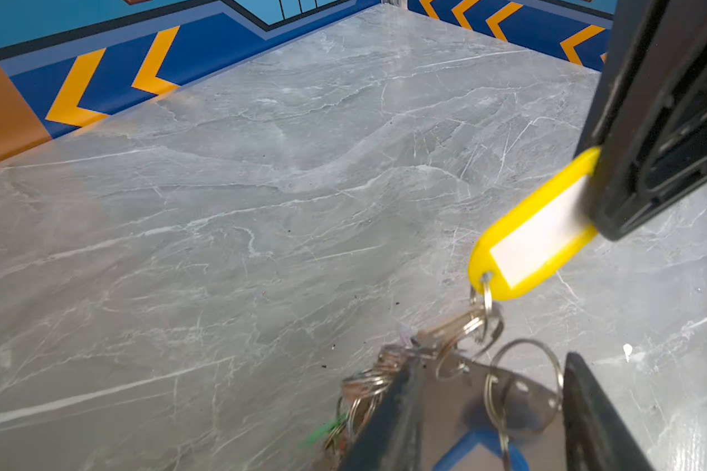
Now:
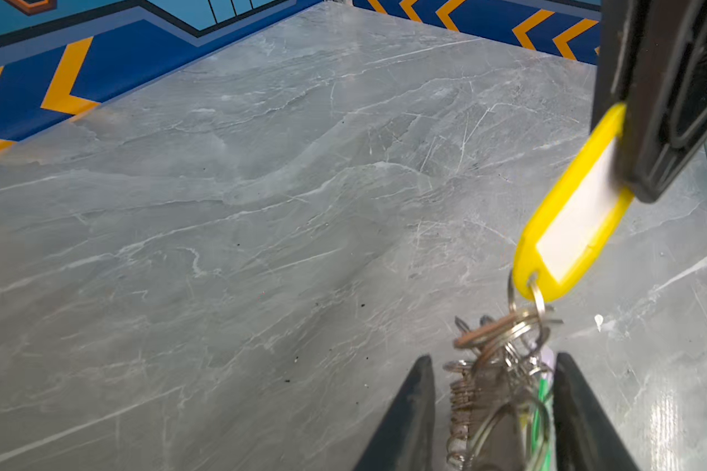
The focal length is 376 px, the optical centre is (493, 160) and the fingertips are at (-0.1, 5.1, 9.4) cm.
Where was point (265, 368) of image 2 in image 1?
[305, 351]
